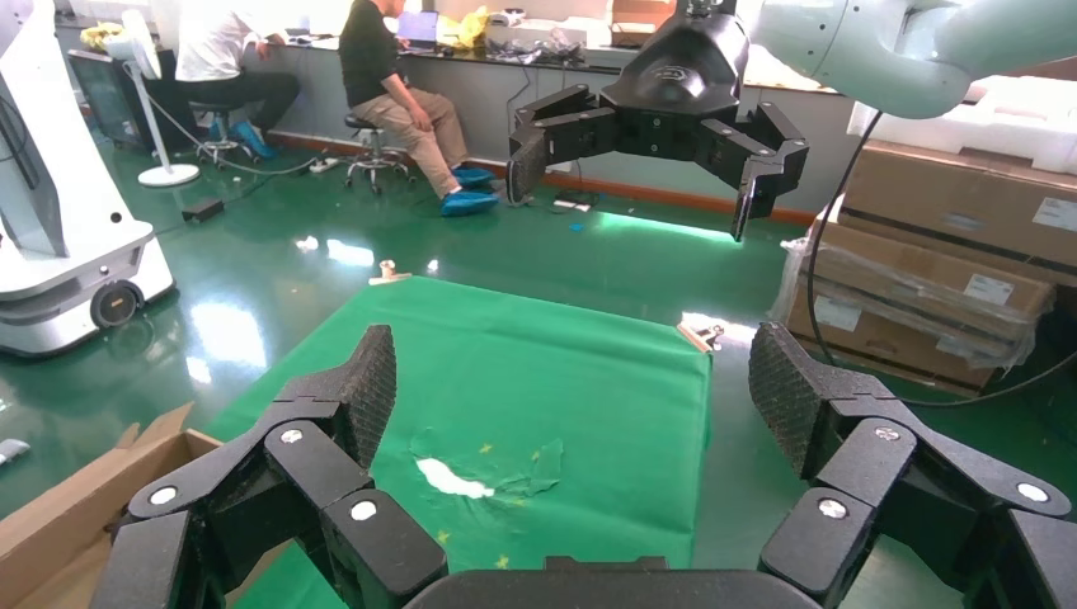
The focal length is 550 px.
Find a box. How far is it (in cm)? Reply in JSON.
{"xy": [977, 208], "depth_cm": 162.0}
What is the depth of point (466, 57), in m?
3.11
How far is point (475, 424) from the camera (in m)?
0.69
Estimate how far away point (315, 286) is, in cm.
246.0
